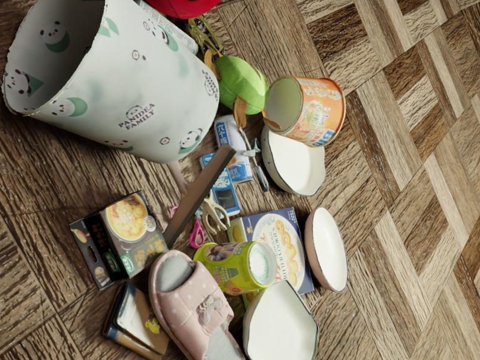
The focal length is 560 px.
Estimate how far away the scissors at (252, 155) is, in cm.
112.5
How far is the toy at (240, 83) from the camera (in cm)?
108.0
